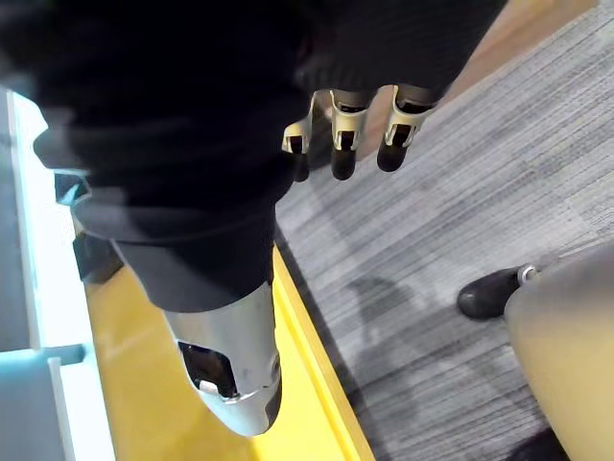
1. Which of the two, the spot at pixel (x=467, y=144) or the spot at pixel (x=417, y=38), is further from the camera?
spot at pixel (x=467, y=144)
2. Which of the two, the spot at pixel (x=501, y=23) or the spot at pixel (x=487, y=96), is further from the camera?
spot at pixel (x=487, y=96)
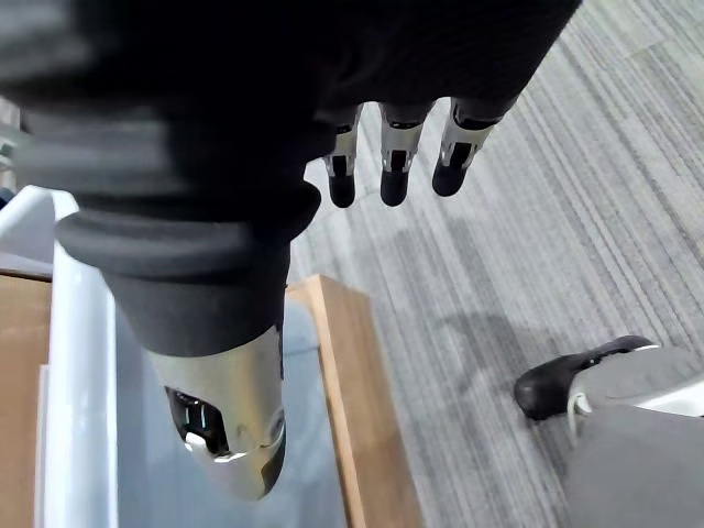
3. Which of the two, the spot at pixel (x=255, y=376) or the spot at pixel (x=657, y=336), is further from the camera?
spot at pixel (x=657, y=336)
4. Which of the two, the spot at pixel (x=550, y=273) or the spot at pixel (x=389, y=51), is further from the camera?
spot at pixel (x=550, y=273)
